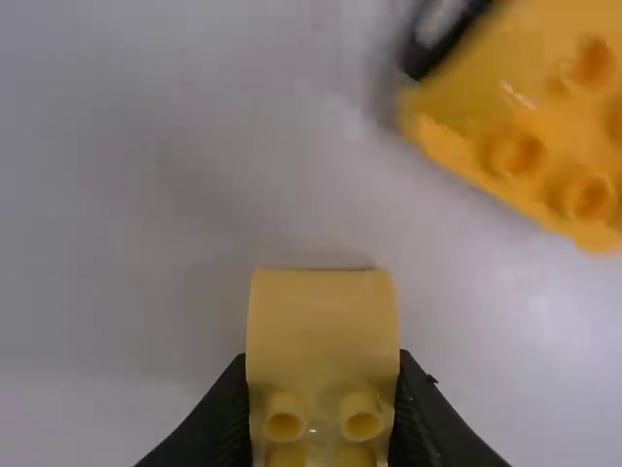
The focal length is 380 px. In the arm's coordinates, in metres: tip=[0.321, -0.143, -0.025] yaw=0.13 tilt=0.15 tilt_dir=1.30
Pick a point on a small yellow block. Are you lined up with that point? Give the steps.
Small yellow block: at (321, 331)
Where the gripper would land: (321, 375)
Error right in the picture ≈ -0.001 m
Error up in the picture ≈ 0.022 m
Picture right, in the arm's axes = (cos(yaw), sin(yaw)) = (cos(0.13), sin(0.13)) = (0.992, 0.130)
Picture up, in the arm's axes = (-sin(yaw), cos(yaw)) = (-0.130, 0.992)
Move = error right × picture right + error up × picture up = -0.001 × (0.992, 0.130) + 0.022 × (-0.130, 0.992) = (-0.004, 0.022) m
Goal = tip + move = (0.321, -0.143) + (-0.004, 0.022) = (0.317, -0.121) m
Distance to move = √((-0.004)² + 0.022²) = 0.022 m
Lined up (within 0.02 m)? 0.022 ≥ 0.02, so no
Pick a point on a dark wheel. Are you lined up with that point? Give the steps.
Dark wheel: at (442, 35)
Where the gripper would land: (321, 375)
Error right in the picture ≈ 0.020 m
Error up in the picture ≈ 0.074 m
Picture right, in the arm's axes = (cos(yaw), sin(yaw)) = (cos(0.13), sin(0.13)) = (0.992, 0.130)
Picture up, in the arm's axes = (-sin(yaw), cos(yaw)) = (-0.130, 0.992)
Move = error right × picture right + error up × picture up = 0.020 × (0.992, 0.130) + 0.074 × (-0.130, 0.992) = (0.010, 0.076) m
Goal = tip + move = (0.321, -0.143) + (0.010, 0.076) = (0.331, -0.067) m
Distance to move = √(0.010² + 0.076²) = 0.077 m
Lined up (within 0.02 m)? 0.077 ≥ 0.02, so no
